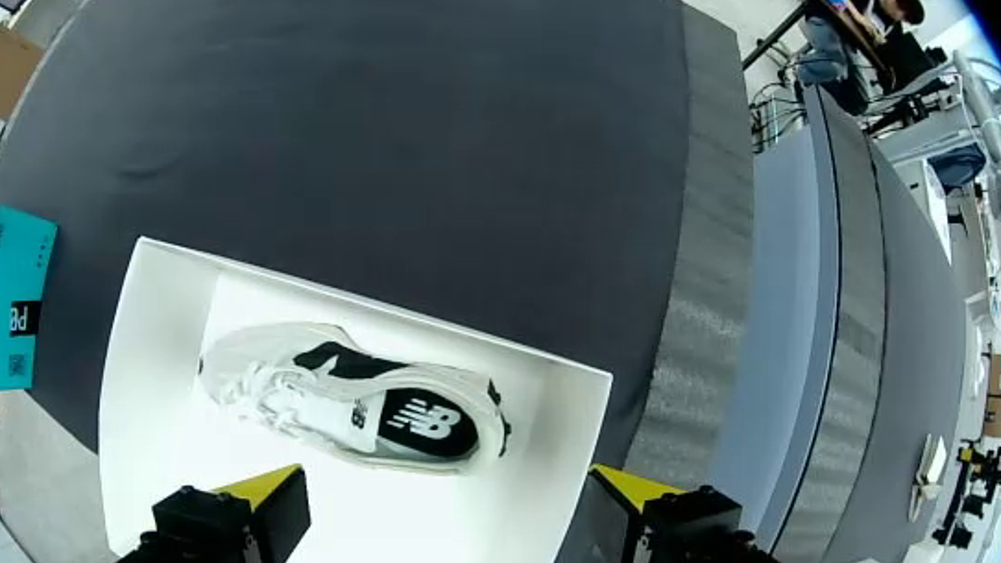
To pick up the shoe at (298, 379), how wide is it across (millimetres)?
84 mm
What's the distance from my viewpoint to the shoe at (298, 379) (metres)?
0.290 m
